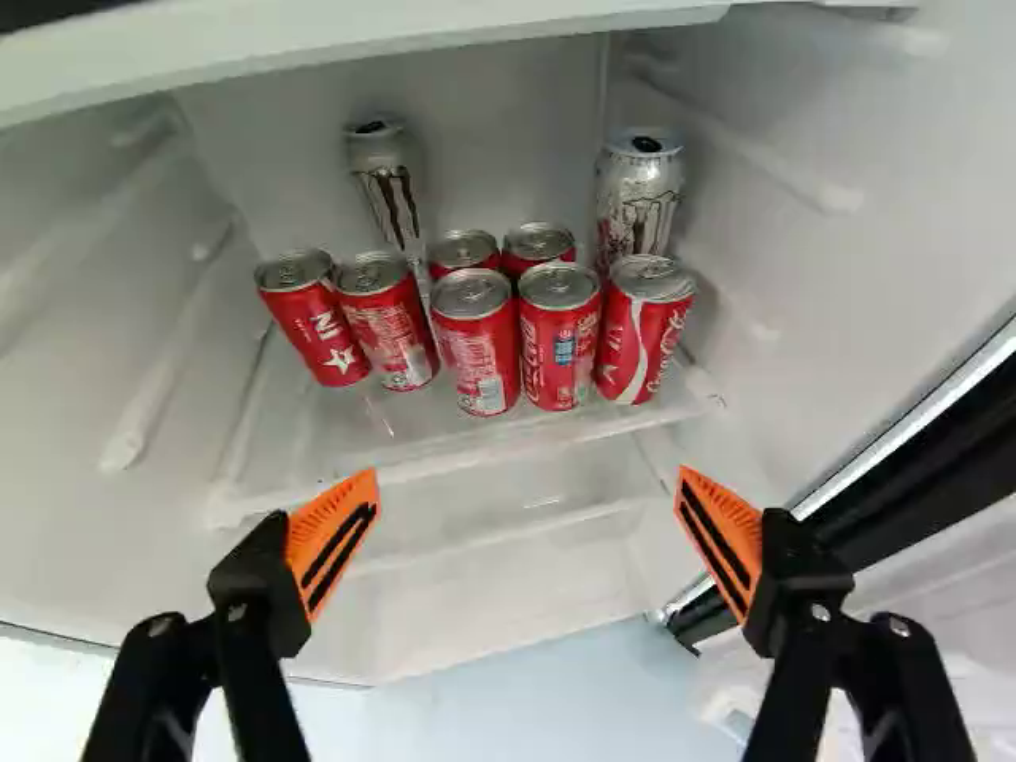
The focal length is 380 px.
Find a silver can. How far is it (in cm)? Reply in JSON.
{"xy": [640, 165], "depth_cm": 25.1}
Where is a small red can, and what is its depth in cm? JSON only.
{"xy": [378, 294], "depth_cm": 26.0}
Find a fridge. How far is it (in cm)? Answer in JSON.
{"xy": [170, 138], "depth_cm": 29.1}
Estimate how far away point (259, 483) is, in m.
0.298
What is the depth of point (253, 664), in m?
0.092
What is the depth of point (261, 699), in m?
0.085
